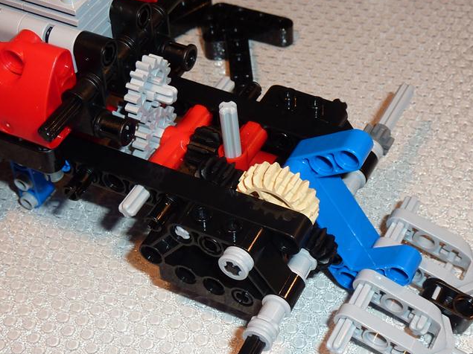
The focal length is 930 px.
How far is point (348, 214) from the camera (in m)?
0.22
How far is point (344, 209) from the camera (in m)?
0.22
